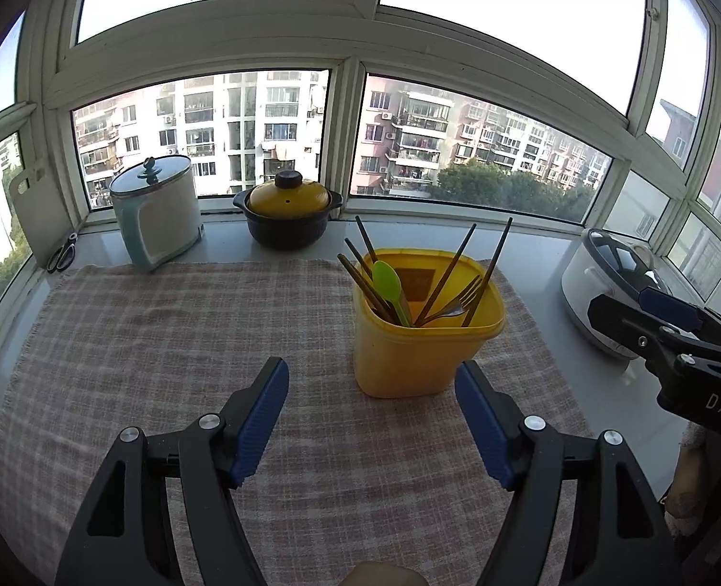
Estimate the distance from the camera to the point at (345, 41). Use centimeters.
About 36.2 cm
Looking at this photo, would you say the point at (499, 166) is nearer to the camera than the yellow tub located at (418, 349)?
No
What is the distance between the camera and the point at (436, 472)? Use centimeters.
About 26.6 cm
